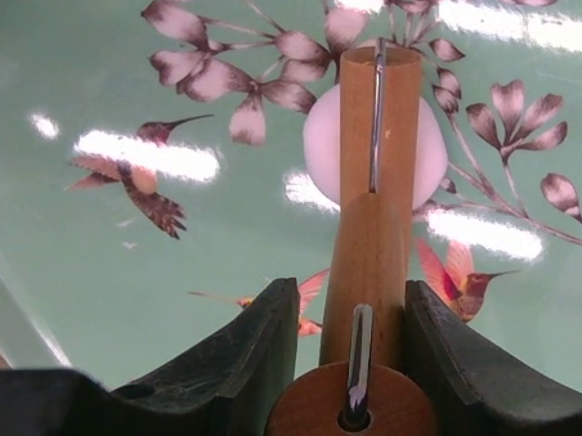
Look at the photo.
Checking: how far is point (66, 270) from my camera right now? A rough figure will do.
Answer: Approximately 12 in
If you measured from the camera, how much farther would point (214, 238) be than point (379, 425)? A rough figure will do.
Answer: Approximately 7 in
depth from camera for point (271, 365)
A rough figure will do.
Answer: Approximately 4 in
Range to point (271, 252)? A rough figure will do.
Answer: Approximately 11 in
